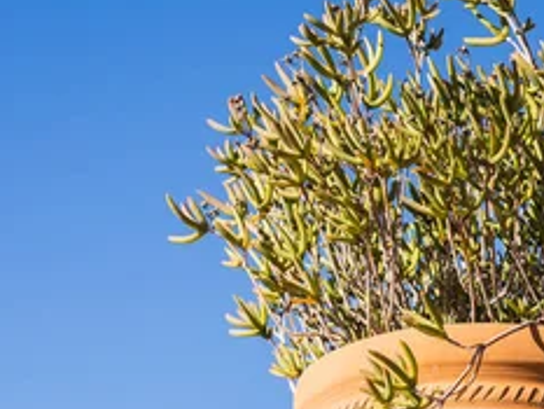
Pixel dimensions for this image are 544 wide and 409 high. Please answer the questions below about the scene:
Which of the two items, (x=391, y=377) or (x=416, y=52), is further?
(x=416, y=52)

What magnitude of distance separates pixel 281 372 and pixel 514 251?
1.68 feet

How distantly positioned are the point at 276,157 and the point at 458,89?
33cm

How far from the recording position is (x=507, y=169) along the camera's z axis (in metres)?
2.69

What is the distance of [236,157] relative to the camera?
298 cm

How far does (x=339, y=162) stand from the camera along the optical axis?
8.89 feet

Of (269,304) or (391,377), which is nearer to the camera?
(391,377)

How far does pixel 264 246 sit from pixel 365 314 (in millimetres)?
231

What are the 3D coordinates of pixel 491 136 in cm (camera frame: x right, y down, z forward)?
(35, -11, 259)

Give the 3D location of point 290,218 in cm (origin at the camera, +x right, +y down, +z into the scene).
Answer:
(3, 2, 283)

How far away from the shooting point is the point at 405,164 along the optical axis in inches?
102

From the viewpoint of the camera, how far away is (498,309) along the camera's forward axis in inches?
106

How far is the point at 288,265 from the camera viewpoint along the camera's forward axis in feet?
8.93

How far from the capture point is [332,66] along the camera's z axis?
110 inches

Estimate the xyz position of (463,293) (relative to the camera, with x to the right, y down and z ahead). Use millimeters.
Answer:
(327, 152, 2779)

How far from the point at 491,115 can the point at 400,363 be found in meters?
0.44

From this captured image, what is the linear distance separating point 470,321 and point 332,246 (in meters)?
0.30

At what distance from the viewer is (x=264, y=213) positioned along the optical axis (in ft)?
9.23

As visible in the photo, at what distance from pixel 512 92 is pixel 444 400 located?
2.21 ft

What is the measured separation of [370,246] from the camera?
2.77 m
